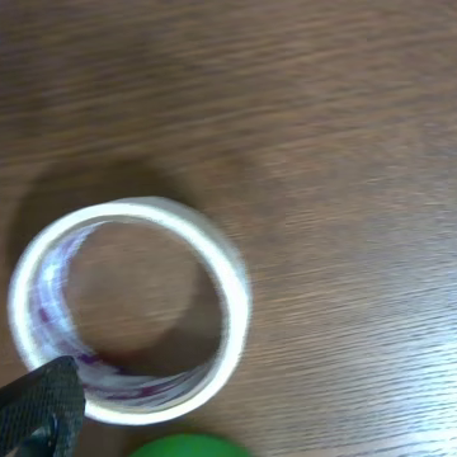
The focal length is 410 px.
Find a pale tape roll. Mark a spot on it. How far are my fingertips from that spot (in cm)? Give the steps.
Where the fingertips would meet: pixel (281, 378), depth ≈ 9.5 cm
Pale tape roll: pixel (128, 400), depth ≈ 17.6 cm
Forward = object depth - fingertip depth = 17.6 - 9.5 = 8.1 cm
Right of the fingertips ≈ -6.6 cm
Down from the fingertips ≈ 4.0 cm
Total distance = √(forward² + right² + down²) = √(8.1² + (-6.6)² + 4.0²) = 11.2 cm
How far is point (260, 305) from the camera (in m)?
0.187
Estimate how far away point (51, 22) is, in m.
0.167
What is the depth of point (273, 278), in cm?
18.4
